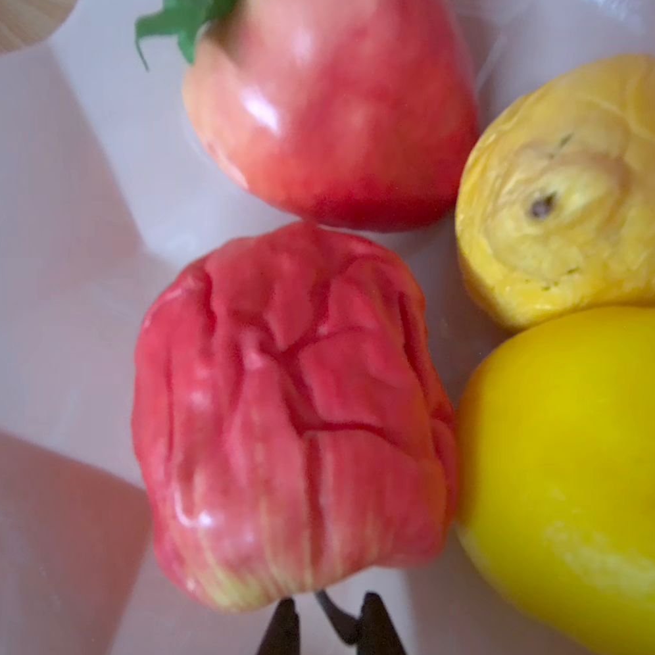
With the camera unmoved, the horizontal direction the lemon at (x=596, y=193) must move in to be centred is left.
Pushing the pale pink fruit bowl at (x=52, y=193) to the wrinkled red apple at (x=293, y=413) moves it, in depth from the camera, closer
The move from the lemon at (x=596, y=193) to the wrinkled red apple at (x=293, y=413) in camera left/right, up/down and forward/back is 5 cm left, 3 cm down and 0 cm back.
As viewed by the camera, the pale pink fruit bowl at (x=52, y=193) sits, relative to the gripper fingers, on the left.
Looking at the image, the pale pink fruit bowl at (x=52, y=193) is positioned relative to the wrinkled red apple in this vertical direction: up.
